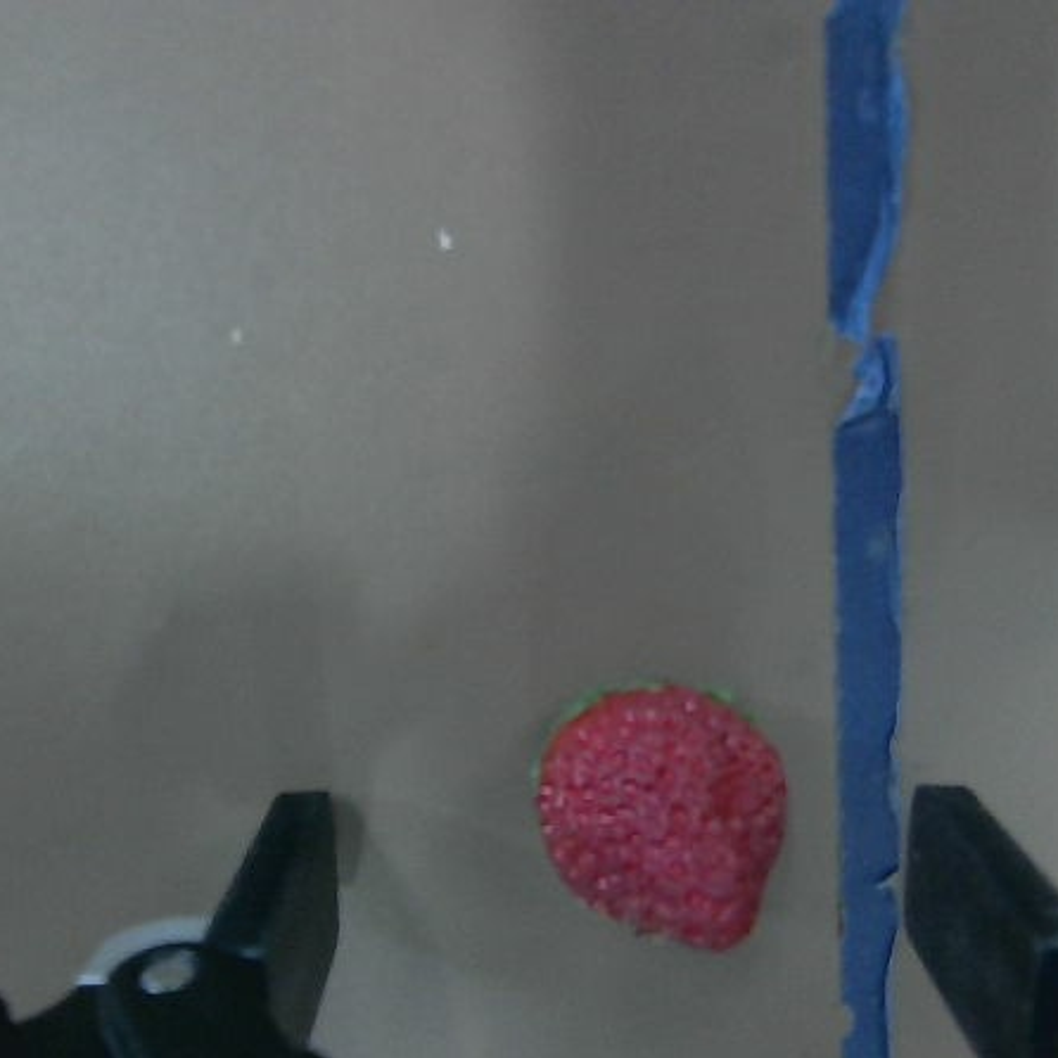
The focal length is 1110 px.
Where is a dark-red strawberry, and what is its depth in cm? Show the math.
Pixel: (660, 788)
Endpoints: (542, 768), (778, 847)
Apparent span = sqrt((778 - 542)**2 + (847 - 768)**2) = 249 px
True span ~ 3.3 cm
Distance from the camera = focal length * true span / apparent span = 1110 * 3.3 / 249 = 14.7 cm
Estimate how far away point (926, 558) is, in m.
0.15
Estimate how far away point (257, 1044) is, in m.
0.09
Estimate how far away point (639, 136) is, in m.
0.12
